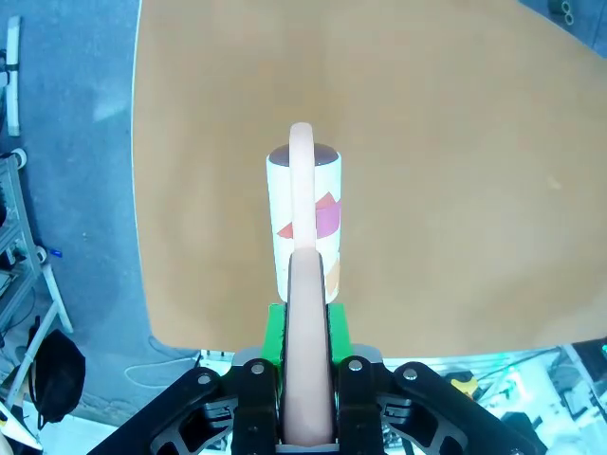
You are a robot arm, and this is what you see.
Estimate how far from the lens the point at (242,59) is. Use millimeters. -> 317
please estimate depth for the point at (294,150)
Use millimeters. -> 163
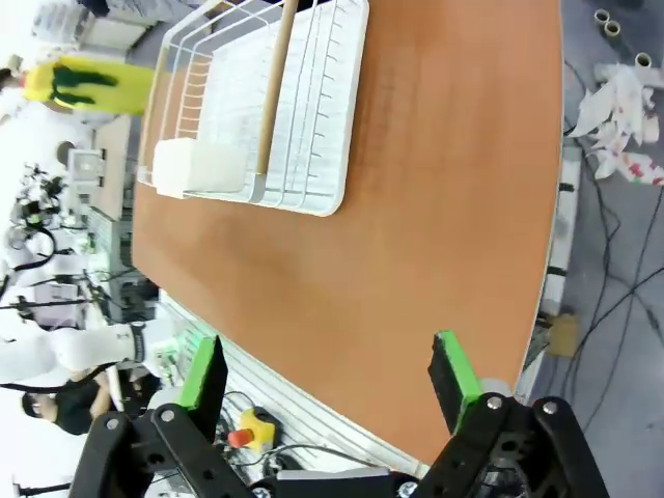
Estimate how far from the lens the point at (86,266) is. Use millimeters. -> 2554
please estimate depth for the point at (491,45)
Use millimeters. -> 330
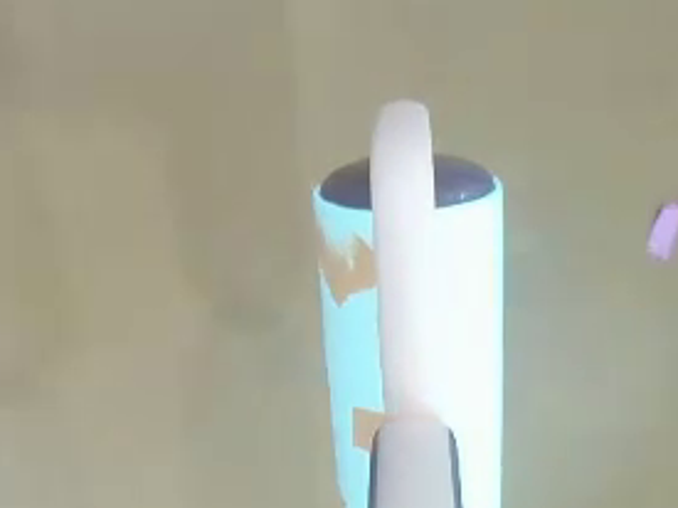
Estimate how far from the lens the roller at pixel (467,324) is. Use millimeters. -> 189
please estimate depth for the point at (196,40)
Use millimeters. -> 288
